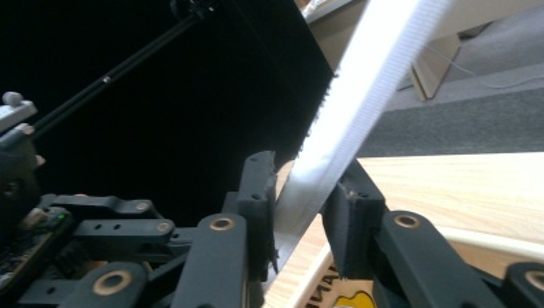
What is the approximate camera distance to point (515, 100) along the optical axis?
1.281m

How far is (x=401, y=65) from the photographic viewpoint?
0.206 ft

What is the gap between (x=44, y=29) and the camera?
98.6 cm

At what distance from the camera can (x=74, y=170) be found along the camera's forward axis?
1.032 meters

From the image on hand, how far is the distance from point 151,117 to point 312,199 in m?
1.199

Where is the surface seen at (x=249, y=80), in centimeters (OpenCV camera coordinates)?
(-10.5, -34.7, 139.5)

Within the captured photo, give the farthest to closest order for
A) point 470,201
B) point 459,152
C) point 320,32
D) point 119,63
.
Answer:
1. point 320,32
2. point 459,152
3. point 119,63
4. point 470,201

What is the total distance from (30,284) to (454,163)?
45.2 centimetres

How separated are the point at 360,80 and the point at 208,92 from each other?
1.296m

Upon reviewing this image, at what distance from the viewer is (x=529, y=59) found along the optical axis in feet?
4.678

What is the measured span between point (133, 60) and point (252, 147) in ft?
2.028

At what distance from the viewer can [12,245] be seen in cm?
13.0

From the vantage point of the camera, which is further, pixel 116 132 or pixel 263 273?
pixel 116 132

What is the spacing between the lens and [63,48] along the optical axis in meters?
1.017

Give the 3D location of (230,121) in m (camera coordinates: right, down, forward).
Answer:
(-0.190, -0.150, 1.359)

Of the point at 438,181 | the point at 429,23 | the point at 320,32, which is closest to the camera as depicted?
the point at 429,23

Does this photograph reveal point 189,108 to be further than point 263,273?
Yes

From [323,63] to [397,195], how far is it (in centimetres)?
110.9

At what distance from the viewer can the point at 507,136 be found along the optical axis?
46.29 inches

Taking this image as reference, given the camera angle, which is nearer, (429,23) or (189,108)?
(429,23)

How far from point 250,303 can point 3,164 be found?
123 mm

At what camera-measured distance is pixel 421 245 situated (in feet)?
0.205

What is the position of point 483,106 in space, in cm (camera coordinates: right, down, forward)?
(98.1, -22.2, 137.0)
